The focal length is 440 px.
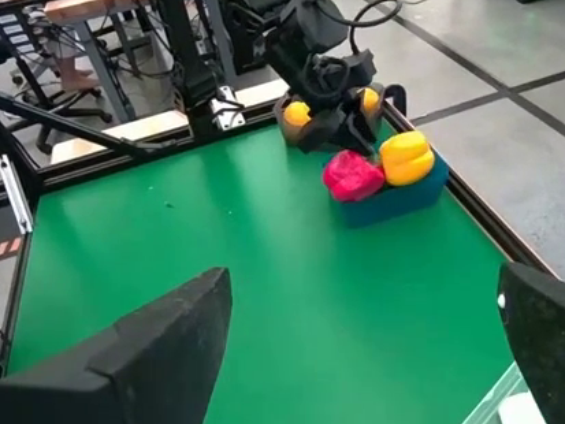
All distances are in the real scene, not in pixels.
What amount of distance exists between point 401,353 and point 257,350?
18.5cm

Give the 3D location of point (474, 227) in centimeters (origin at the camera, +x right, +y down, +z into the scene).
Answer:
(29.7, 2.4, 66.5)

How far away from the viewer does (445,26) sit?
2.973 meters

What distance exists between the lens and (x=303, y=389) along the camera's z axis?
537mm

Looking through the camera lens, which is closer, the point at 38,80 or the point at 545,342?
the point at 545,342

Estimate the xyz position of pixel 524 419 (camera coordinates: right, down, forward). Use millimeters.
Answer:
(247, 212, 433)

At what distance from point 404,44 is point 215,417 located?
286.5cm

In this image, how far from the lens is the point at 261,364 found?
0.572 m

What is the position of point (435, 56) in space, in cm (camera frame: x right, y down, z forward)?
(95.8, -97.0, 269.4)

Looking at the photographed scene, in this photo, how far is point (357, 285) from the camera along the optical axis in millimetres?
632

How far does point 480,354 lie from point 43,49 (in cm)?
266.9

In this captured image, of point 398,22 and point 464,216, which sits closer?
point 464,216

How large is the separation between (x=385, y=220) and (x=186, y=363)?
0.657 metres

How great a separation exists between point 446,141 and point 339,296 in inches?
67.13

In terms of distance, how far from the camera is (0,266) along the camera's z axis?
2.151m

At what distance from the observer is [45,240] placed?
841mm

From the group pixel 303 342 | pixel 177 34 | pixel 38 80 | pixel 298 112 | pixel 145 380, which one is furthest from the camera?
pixel 38 80

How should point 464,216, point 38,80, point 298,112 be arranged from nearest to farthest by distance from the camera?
point 464,216 → point 298,112 → point 38,80

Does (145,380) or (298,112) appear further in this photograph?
(298,112)

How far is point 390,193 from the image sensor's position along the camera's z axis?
673 millimetres

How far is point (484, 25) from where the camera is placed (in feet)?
9.452

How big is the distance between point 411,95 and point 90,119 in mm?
1905

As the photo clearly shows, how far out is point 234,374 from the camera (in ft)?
1.870
